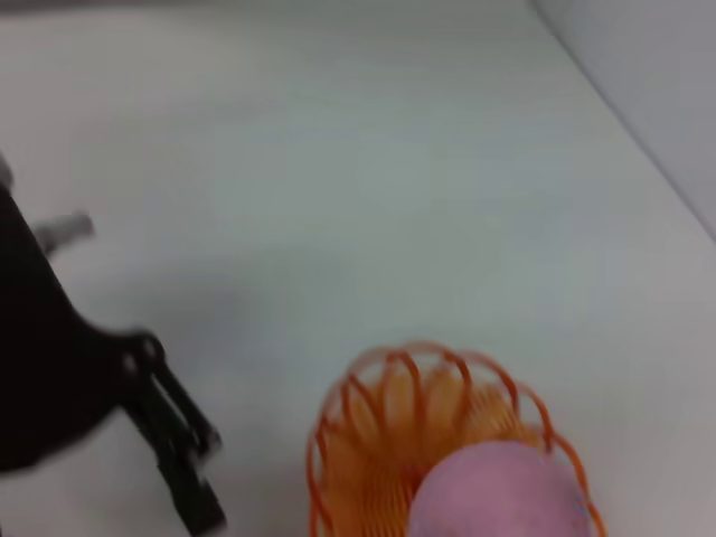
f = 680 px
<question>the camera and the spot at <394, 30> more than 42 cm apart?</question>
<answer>yes</answer>
